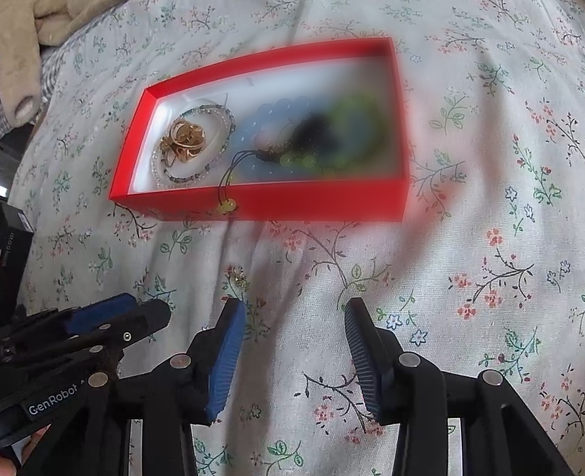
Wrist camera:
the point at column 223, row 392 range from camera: 78 mm
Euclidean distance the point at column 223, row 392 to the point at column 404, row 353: 57 mm
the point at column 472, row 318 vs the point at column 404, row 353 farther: The point at column 472, row 318
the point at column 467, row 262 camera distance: 141 mm
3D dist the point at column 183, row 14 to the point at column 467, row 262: 457 mm
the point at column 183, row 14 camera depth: 305 mm
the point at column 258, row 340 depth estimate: 166 mm
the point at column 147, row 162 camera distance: 185 mm
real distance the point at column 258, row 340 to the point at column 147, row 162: 145 mm
